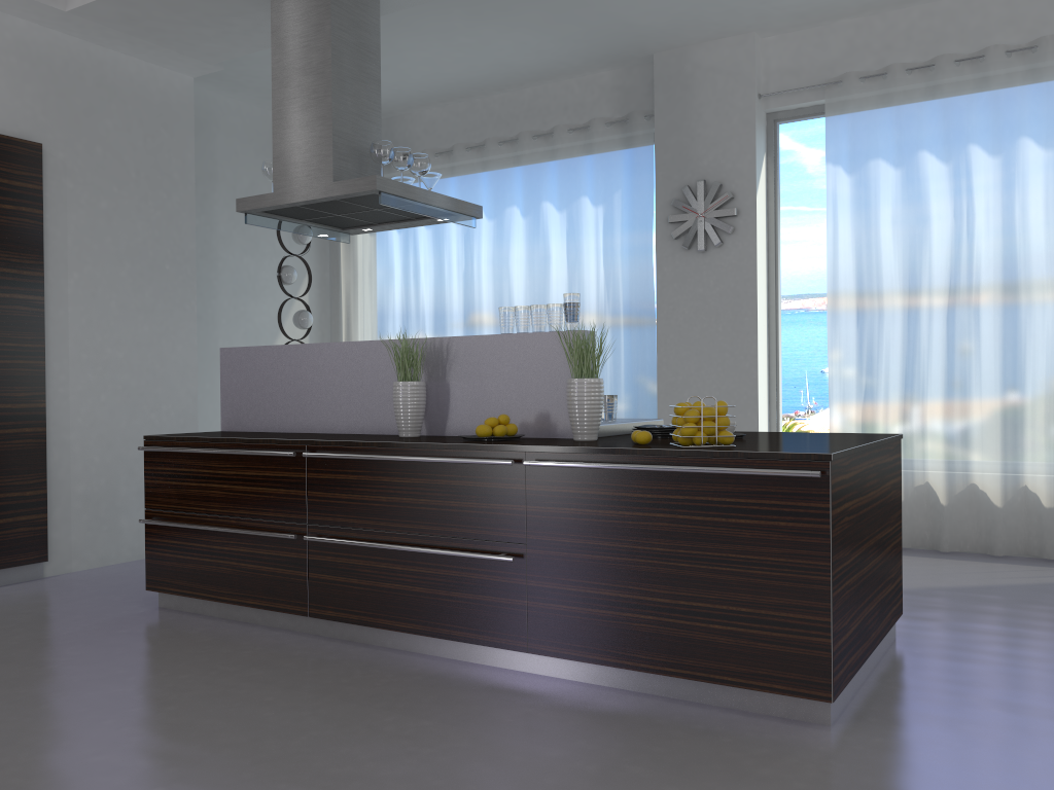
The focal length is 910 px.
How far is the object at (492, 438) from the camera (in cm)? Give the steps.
Endpoints: (462, 438), (523, 436)
True size ≈ 25.1 cm
Apparent size = sqrt((523 - 462)^2 + (438 - 436)^2) = 61 px
Depth = focal length * true size / apparent size = 910 * 25.1 / 61 = 374.4 cm
